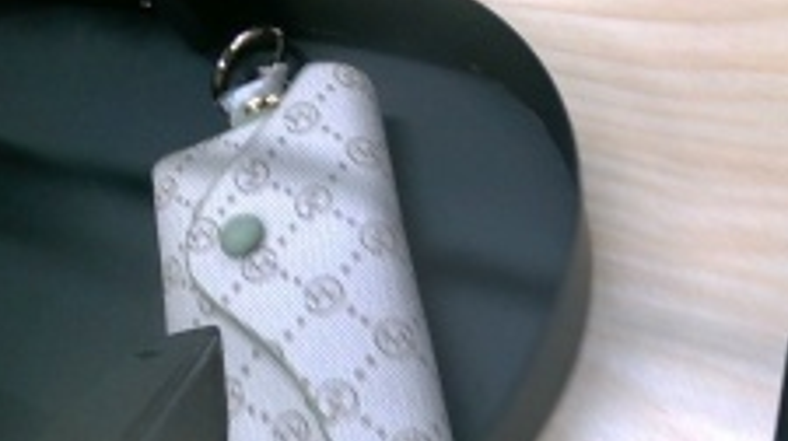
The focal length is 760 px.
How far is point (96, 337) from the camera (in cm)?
20.9
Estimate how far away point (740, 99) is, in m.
0.18
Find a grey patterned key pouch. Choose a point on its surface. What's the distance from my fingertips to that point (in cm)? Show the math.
Where the fingertips would meet: pixel (493, 369), depth ≈ 11.2 cm
Grey patterned key pouch: pixel (288, 267), depth ≈ 16.6 cm
Forward = object depth − fingertip depth = 16.6 − 11.2 = 5.4 cm
Right of the fingertips ≈ -4.0 cm
Down from the fingertips ≈ -1.9 cm
Total distance = √(forward² + right² + down²) = √(5.4² + (-4.0)² + (-1.9)²) = 7.0 cm
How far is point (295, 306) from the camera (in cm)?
16.3
